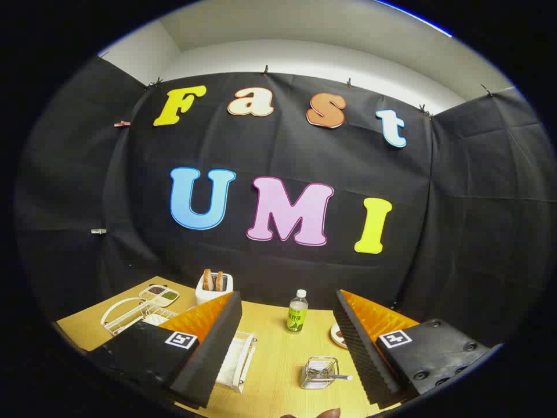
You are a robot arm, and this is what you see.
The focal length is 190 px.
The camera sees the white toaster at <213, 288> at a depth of 563 millimeters.
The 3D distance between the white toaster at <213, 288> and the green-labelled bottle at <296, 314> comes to 290 millimeters.
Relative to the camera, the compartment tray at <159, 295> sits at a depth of 586 millimeters.
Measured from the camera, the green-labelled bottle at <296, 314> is 511 millimeters away.
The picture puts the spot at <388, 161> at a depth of 804 millimeters.
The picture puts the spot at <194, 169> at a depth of 807 millimeters.
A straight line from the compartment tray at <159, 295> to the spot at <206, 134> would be 842 millimeters long.
